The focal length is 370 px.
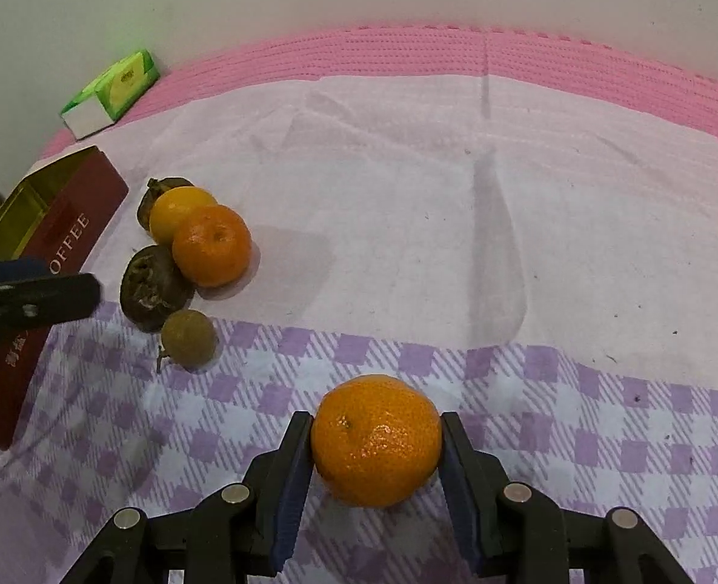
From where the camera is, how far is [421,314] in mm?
147

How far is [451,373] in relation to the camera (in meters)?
0.13

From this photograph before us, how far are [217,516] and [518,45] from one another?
419 mm

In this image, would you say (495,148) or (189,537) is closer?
(189,537)

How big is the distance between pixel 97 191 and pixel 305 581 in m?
0.28

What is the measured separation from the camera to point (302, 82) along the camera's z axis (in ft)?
0.96

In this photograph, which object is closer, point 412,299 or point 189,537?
point 189,537

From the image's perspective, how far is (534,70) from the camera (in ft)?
0.84

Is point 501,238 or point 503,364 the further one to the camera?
point 501,238

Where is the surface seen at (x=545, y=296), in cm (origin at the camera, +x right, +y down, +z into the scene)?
(7.7, 0.1, 14.1)

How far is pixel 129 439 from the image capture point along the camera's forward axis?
0.452 ft

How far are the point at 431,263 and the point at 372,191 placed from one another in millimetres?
57

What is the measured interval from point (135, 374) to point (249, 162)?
0.15 metres

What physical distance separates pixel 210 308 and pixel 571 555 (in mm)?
170

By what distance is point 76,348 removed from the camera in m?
0.17

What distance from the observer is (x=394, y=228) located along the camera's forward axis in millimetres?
175

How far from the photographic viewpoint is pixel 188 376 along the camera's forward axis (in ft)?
0.50

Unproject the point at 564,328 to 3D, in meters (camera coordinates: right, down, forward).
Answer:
(0.082, 0.013, 0.132)

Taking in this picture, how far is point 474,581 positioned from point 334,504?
0.06 metres

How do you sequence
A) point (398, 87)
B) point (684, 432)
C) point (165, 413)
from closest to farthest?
point (684, 432) → point (165, 413) → point (398, 87)

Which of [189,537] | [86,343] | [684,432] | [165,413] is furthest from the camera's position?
[86,343]

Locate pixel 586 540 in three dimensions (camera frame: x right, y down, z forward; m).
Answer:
(0.050, 0.053, 0.056)

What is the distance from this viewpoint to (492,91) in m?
0.24
